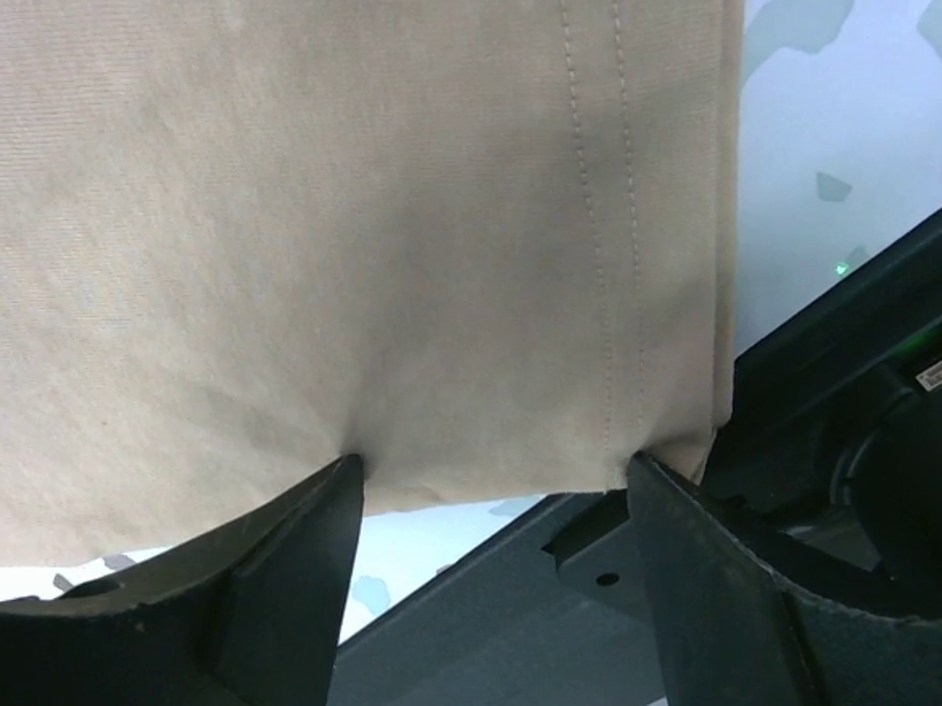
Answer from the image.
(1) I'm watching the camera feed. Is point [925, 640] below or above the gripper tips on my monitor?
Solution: Below
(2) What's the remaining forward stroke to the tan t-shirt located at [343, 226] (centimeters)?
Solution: 1.2 cm
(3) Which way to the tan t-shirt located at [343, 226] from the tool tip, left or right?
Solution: Left
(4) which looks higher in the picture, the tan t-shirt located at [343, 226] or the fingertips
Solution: The tan t-shirt located at [343, 226]
